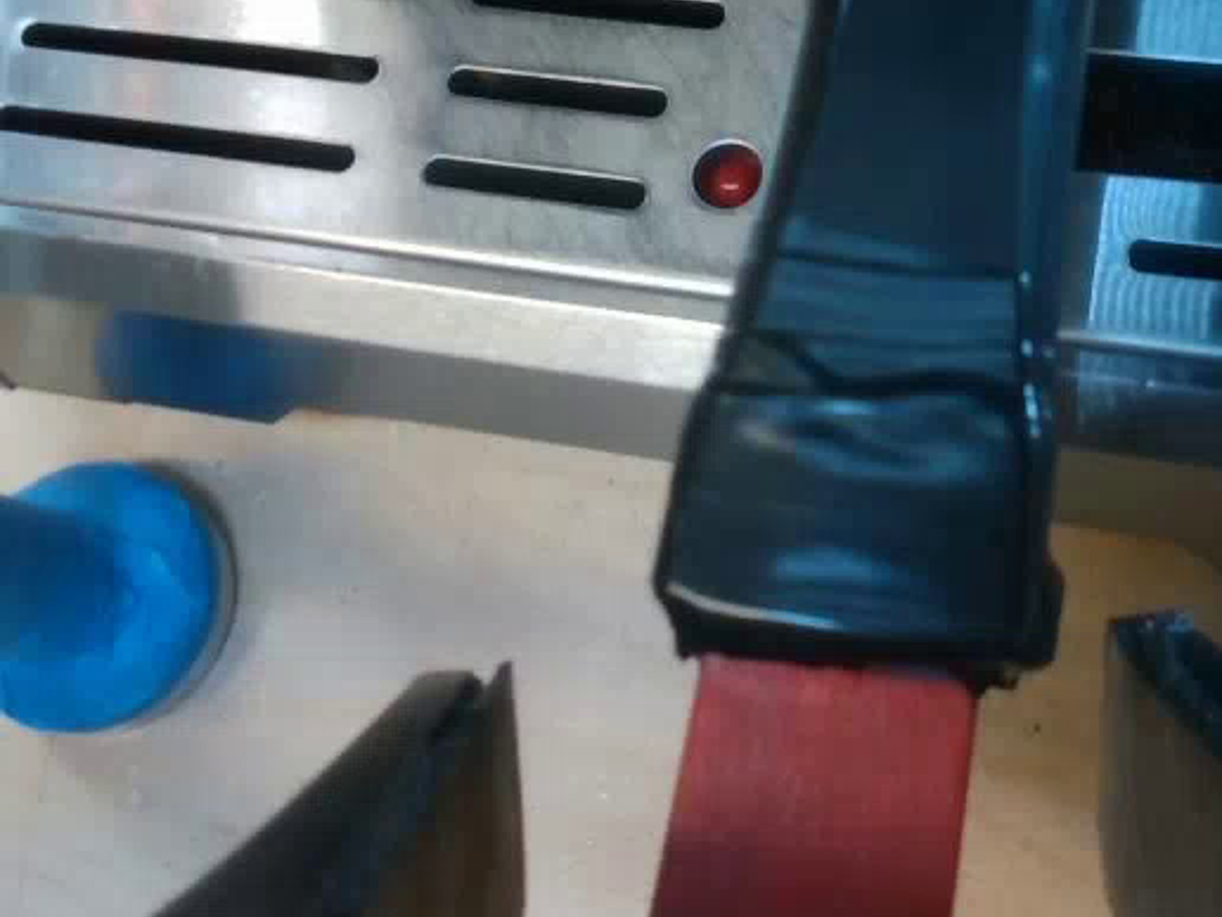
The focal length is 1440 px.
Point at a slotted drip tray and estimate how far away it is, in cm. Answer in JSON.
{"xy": [356, 65], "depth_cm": 23.8}
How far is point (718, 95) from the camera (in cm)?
22.5
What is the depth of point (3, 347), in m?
0.264
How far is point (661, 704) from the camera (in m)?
0.260
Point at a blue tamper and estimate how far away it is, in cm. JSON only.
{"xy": [95, 598], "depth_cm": 25.6}
